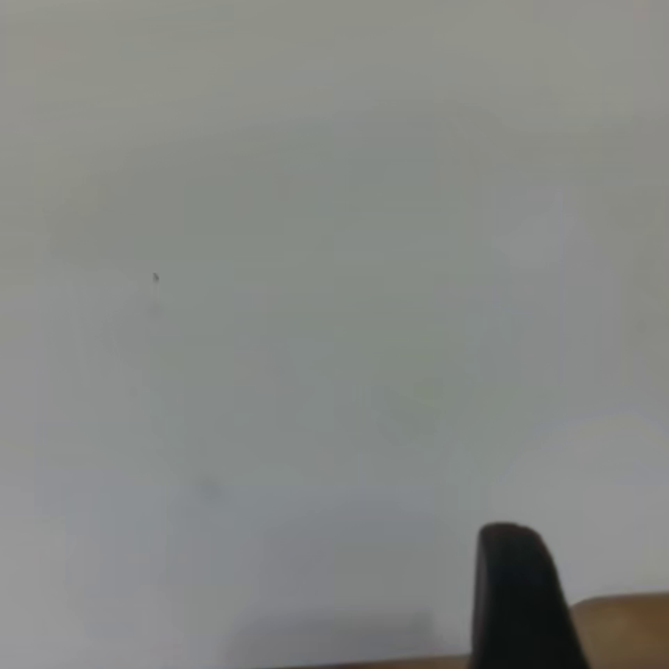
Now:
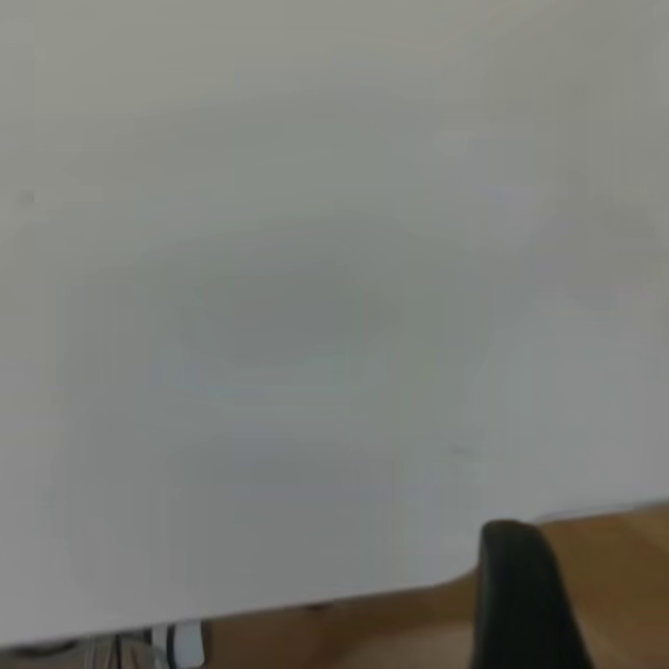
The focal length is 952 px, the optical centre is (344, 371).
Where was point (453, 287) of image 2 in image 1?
[522, 375]
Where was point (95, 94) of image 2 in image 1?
[204, 181]
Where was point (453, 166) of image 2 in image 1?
[526, 258]
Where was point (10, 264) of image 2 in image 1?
[130, 339]
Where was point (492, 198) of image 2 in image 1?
[561, 291]
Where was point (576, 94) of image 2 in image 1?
[645, 191]
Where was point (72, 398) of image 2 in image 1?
[183, 464]
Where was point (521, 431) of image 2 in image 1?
[579, 512]
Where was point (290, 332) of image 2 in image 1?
[374, 411]
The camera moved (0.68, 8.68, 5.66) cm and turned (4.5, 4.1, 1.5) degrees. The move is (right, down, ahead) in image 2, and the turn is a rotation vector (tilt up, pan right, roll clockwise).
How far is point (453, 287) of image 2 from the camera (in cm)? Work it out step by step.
Match in image 1: (522, 375)
Lens distortion: small
With the camera's turn undone = (522, 375) rotated by (-4.5, -4.1, -1.5) degrees = (454, 446)
Disparity in y = 446 - 287 = 159 px
Pixels from centre = 446 - 371 = 75 px
Depth = (focal length * move down - pixels from centre * move ahead) / disparity = (952 * 8.68 - 75 * 5.66) / 159 = (8263.36 - 424.5) / 159 = 7838.86 / 159 = 49.3 cm
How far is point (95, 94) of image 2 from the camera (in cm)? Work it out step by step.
Match in image 1: (204, 181)
Lens distortion: small
With the camera's turn undone = (204, 181) rotated by (-4.5, -4.1, -1.5) degrees = (132, 260)
Disparity in y = 260 - 94 = 166 px
Pixels from centre = 260 - 371 = -111 px
Depth = (focal length * move down - pixels from centre * move ahead) / disparity = (952 * 8.68 - (-111) * 5.66) / 166 = (8263.36 - (-628.26)) / 166 = 8891.62 / 166 = 53.6 cm
